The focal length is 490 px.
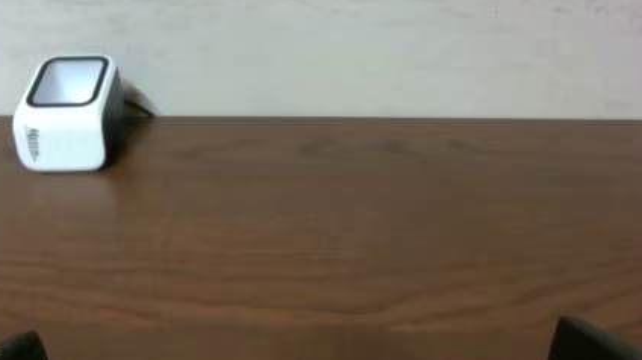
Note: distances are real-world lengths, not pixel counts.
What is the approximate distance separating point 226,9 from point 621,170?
443mm

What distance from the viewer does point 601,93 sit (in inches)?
23.65

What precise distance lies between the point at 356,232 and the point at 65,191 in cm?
27.6

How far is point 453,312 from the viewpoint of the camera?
1.073 ft

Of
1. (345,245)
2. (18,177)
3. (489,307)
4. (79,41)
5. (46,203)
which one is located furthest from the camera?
(79,41)

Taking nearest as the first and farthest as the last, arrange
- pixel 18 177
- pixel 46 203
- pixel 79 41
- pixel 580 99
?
pixel 46 203 < pixel 18 177 < pixel 79 41 < pixel 580 99

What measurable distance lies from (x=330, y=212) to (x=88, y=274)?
0.20 metres

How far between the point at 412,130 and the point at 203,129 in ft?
0.80

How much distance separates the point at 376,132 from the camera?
0.57 metres

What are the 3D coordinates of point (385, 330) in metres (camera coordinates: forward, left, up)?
(0.311, -0.040, -0.095)

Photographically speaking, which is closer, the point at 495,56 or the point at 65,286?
the point at 65,286

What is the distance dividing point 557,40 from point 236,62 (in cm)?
36.4

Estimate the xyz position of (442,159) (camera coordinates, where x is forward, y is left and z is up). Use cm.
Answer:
(51.6, -12.5, 2.1)

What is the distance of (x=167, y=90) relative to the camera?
59.0 cm

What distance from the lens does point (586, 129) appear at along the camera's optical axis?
1.922 feet

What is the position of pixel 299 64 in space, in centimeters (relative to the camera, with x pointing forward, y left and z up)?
(57.7, 2.7, 13.5)

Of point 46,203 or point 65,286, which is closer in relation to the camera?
point 65,286

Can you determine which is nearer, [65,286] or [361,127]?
[65,286]

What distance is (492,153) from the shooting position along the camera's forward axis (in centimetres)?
52.8

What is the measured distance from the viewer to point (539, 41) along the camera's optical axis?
1.866 ft

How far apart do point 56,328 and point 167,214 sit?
13.9cm

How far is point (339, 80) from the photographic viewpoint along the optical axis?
58.9cm

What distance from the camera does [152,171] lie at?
1.588 ft
